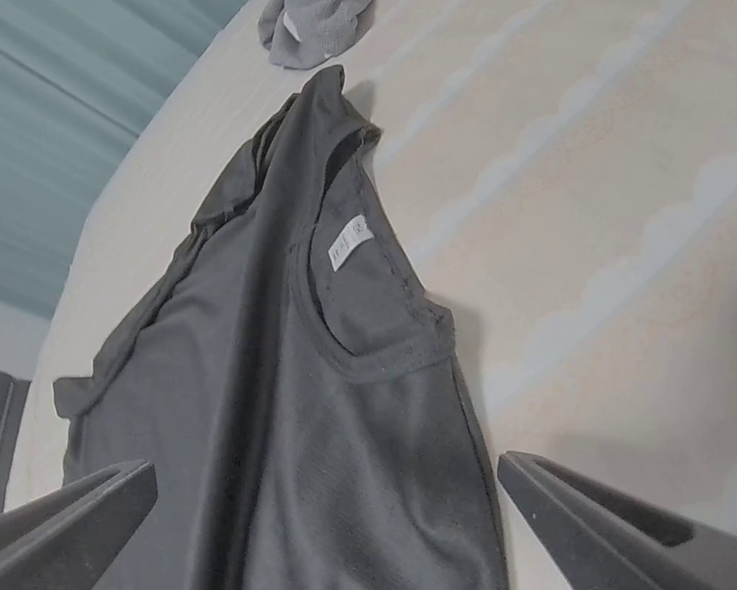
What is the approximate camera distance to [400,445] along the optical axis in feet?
0.477

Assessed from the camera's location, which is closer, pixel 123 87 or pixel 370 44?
pixel 370 44

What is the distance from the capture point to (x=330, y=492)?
0.508 ft

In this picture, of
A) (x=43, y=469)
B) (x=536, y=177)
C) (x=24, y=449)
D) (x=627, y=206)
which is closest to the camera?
(x=627, y=206)

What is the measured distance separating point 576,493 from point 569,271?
0.086m

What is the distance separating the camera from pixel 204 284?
30.0 centimetres

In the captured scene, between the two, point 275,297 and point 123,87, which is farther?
point 123,87

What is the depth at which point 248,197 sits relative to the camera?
29.2cm

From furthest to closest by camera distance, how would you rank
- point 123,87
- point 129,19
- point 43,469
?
1. point 123,87
2. point 129,19
3. point 43,469

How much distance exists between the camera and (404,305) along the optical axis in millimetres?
168

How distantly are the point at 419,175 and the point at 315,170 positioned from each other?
0.082 m

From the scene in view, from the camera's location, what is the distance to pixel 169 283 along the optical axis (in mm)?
336

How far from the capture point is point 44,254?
1631 millimetres

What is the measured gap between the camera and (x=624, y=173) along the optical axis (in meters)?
0.131

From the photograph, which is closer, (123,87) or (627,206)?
(627,206)

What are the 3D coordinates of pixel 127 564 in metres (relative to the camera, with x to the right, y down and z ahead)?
(-0.181, 0.215, 0.223)

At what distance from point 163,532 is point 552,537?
25.3cm

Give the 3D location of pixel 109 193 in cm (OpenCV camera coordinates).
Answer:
(-86.2, -33.6, 105.9)

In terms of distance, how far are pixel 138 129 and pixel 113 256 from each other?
1125 mm

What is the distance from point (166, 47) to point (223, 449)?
158.0 cm

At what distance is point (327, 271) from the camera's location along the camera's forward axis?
214 mm

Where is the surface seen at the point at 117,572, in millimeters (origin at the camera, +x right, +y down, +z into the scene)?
(-196, 232, 227)

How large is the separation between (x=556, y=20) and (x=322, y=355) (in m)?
0.229
